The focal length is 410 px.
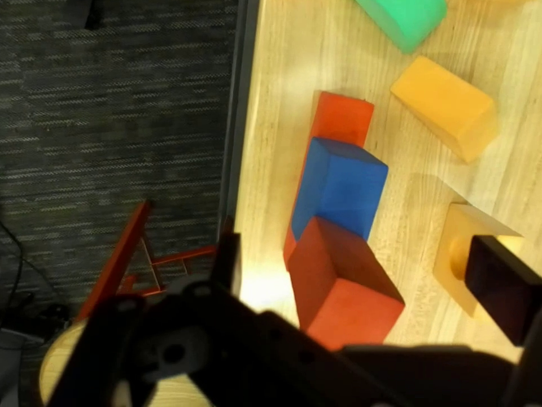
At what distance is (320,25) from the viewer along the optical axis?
32.3 centimetres

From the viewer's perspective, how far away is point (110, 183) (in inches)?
51.05

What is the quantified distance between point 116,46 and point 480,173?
109.3 cm

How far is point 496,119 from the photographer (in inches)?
12.96

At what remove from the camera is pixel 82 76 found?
119.0cm

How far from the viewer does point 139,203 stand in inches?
51.95

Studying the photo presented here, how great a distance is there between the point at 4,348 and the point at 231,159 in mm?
921

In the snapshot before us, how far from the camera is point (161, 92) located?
1.217 meters

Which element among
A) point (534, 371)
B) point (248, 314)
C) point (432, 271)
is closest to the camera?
point (534, 371)

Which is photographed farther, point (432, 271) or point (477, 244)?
point (432, 271)

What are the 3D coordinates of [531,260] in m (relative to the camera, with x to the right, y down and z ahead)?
(0.257, 0.057, 0.404)

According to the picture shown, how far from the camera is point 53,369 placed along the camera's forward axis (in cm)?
76.4

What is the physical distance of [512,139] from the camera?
0.363 m

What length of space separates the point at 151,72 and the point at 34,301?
87.1cm

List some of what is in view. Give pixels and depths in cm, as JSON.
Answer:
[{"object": "yellow wedge", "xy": [446, 104], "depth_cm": 31.2}, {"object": "orange block", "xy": [355, 310], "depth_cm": 18.6}]

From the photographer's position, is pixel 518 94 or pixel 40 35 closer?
pixel 518 94

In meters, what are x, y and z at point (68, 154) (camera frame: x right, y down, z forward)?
(-0.608, -0.147, 1.260)

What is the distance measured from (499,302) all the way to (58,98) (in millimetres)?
1312
